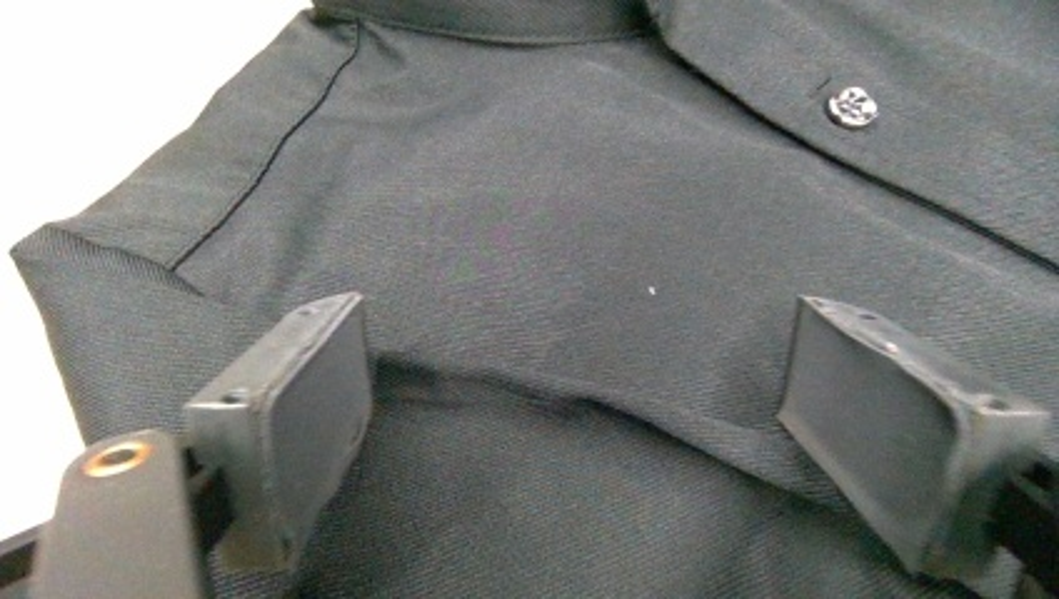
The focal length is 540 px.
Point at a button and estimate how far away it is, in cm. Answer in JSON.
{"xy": [850, 106], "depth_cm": 13.3}
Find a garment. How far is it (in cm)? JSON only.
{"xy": [563, 170], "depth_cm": 12.6}
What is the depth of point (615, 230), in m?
0.118
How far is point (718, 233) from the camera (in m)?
0.117
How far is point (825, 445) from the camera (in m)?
0.082
